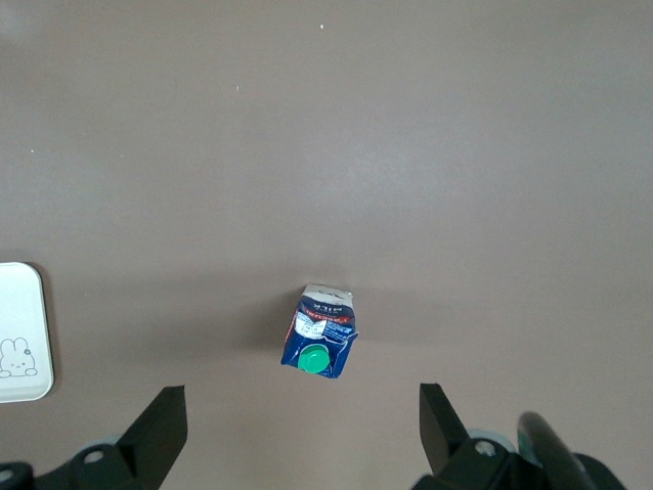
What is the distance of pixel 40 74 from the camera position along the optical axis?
1.921 ft

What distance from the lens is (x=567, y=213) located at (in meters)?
0.608

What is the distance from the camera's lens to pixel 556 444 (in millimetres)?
166

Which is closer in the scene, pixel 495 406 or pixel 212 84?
pixel 212 84

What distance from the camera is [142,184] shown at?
600 mm

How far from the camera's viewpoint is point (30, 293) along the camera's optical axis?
1.980 ft

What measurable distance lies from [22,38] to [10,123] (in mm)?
124

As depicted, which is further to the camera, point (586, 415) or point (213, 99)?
point (586, 415)

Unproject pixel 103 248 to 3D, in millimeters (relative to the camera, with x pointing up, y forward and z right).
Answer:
(-5, 607, -342)

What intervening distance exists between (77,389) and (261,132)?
498mm

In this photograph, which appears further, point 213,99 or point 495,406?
point 495,406

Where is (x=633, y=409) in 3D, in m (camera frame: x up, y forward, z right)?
(-0.269, 0.635, 0.500)

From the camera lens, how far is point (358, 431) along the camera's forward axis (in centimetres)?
63.3

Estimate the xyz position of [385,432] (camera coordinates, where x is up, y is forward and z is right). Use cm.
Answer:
(-30.3, 63.4, 9.5)

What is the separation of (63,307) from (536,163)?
2.506 feet

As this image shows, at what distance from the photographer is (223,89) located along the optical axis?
1.932ft

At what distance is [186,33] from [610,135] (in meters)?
0.657

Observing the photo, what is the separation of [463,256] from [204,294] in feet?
1.329

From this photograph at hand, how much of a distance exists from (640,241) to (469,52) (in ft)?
1.306

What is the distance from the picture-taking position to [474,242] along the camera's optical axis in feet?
2.001

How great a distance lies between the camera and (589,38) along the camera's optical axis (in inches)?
23.06
